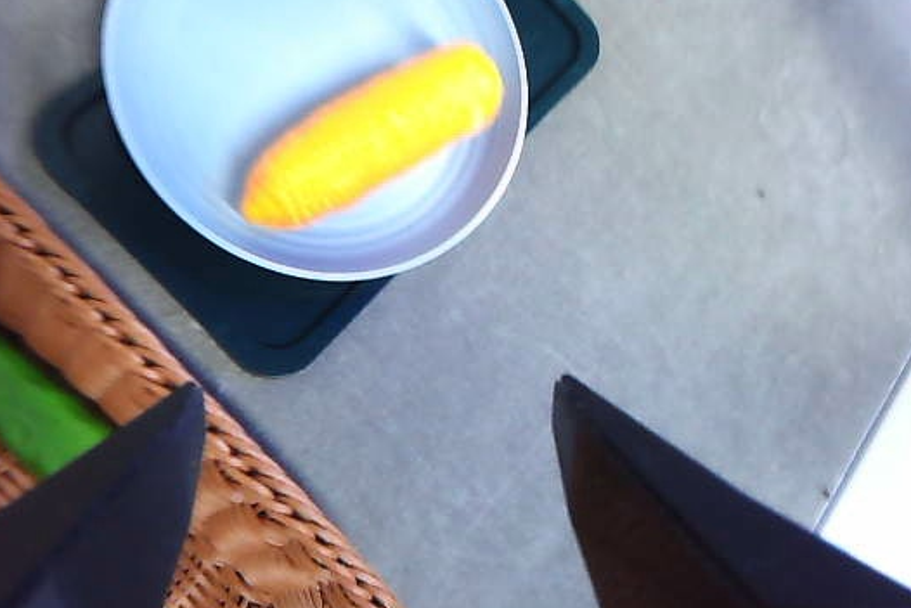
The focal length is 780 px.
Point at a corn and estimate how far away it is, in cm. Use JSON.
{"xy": [359, 141], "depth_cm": 37.6}
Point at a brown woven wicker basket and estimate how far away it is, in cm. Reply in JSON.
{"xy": [267, 562], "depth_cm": 30.7}
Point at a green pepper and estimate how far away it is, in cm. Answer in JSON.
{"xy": [35, 414], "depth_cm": 29.3}
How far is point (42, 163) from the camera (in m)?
0.351
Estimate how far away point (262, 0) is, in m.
0.404
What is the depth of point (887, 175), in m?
0.492
